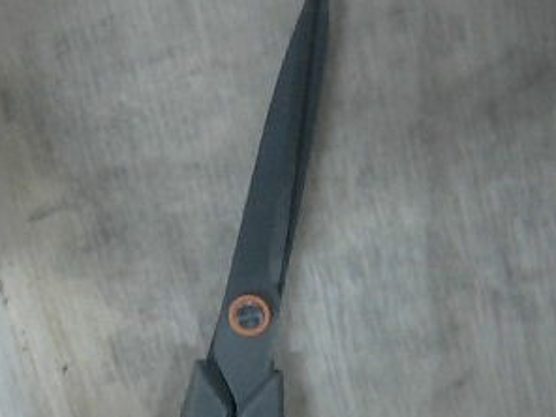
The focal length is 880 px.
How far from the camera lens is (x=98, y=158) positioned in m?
0.220

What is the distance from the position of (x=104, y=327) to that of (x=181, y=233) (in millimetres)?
33

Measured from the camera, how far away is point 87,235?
223 millimetres

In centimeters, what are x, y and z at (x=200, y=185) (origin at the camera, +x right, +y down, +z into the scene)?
(-2.0, -0.6, 22.1)

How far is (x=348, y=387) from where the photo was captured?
22.8 cm

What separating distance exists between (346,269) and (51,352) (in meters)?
0.080

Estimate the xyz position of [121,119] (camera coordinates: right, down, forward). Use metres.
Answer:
(-0.039, -0.022, 0.219)

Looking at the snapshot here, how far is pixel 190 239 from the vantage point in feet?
0.731

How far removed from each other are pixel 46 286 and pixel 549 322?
0.128m

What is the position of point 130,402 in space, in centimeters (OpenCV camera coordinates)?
(-3.9, 5.2, 22.9)

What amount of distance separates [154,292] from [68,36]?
67 mm

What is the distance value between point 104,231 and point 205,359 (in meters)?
0.042

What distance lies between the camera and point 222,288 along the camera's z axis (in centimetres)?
22.5

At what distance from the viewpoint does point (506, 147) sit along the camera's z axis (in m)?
0.220

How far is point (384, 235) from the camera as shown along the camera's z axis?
0.223 metres

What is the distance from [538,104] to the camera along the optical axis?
219mm

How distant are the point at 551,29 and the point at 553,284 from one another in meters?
0.061

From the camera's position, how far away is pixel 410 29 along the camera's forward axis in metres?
0.216
